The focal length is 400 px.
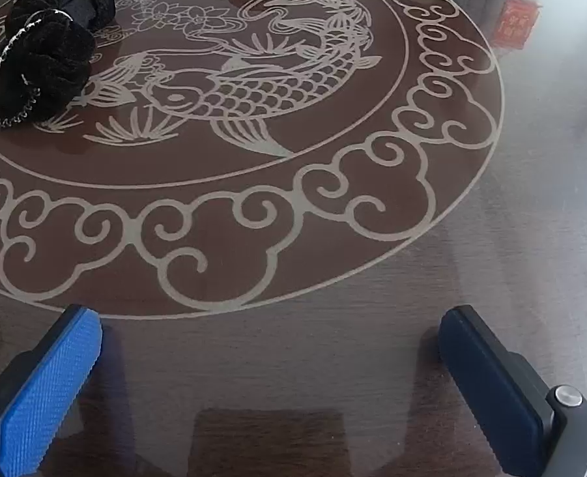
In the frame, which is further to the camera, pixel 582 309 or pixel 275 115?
pixel 275 115

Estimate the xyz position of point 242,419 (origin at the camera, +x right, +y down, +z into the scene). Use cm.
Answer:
(-1.3, 5.1, 10.4)

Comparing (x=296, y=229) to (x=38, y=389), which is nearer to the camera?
(x=38, y=389)

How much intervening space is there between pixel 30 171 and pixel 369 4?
21.2 cm

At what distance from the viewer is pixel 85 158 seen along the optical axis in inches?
5.72

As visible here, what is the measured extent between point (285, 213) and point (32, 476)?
0.406 feet

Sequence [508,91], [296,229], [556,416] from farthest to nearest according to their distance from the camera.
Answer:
[508,91] → [296,229] → [556,416]

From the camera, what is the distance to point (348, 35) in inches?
7.67

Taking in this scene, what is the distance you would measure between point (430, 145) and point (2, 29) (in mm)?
289

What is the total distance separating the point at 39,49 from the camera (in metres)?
0.142

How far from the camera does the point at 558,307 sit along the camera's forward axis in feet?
0.405

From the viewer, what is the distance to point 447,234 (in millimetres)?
137

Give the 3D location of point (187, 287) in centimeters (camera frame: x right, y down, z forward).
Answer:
(-3.3, 1.6, 12.3)

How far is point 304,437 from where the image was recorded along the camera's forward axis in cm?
10.3

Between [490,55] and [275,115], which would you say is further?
[490,55]

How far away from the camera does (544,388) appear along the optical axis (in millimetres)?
72

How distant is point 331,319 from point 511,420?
0.063 metres

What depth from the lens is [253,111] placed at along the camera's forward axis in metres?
0.161

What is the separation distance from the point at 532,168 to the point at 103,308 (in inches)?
7.07

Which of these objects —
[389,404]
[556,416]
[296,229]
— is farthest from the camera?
[296,229]

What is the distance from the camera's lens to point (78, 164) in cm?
14.4

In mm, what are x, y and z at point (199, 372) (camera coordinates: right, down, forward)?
(-27, 39, 110)

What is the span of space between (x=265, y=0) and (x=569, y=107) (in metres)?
0.192
